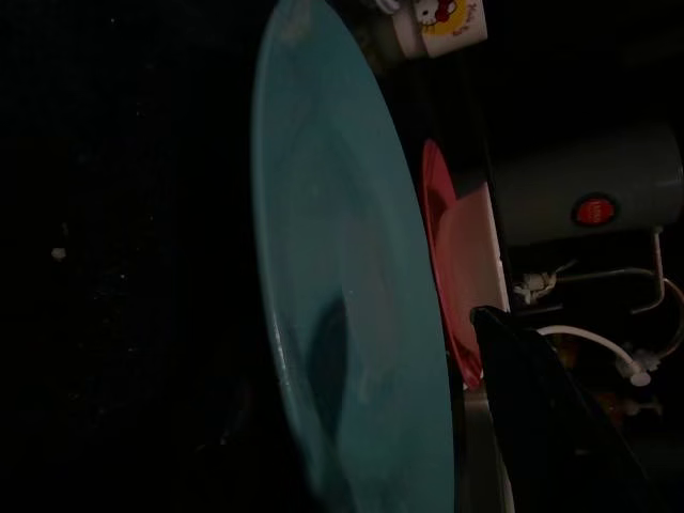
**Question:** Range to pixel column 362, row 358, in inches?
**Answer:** roughly 7 in

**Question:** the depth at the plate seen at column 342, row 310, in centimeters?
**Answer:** roughly 18 cm

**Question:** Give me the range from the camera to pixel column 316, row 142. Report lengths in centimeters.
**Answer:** roughly 17 cm

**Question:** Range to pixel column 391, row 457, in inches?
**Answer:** roughly 7 in

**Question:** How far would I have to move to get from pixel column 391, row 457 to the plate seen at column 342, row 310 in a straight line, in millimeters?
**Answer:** roughly 63 mm

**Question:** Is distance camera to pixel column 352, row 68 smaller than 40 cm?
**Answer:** yep

